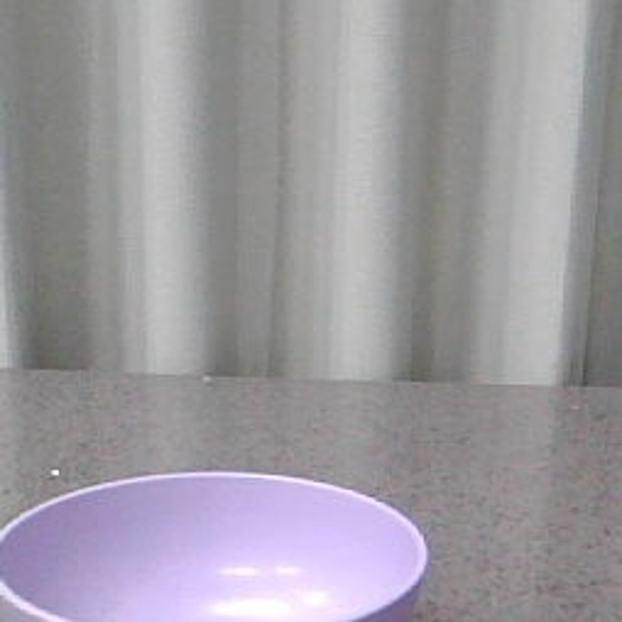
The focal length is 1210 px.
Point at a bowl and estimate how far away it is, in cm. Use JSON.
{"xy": [182, 610], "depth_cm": 42.2}
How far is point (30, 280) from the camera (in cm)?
80.4
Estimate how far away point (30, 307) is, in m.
0.809
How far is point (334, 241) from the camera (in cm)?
80.1
